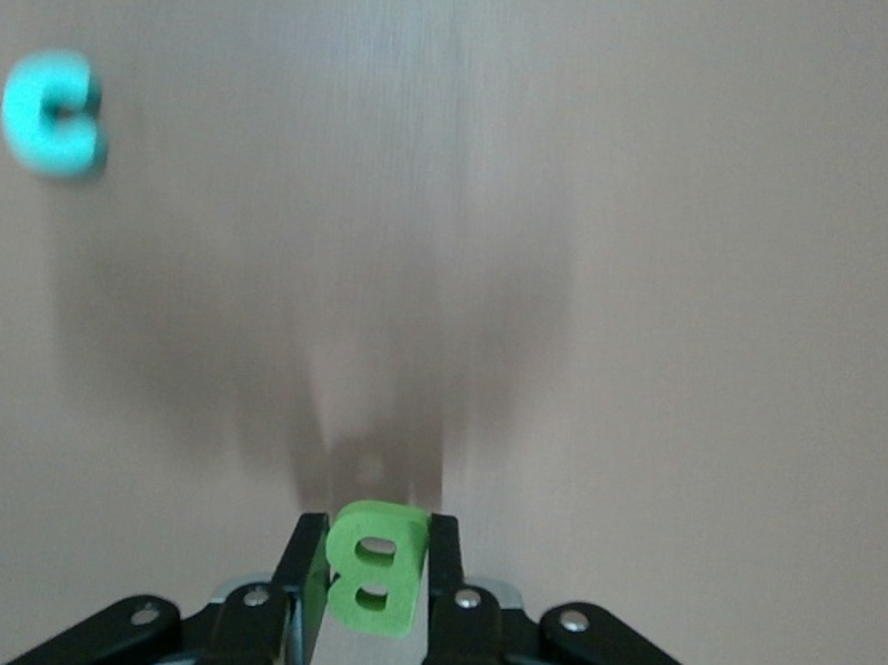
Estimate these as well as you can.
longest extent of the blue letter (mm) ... 31
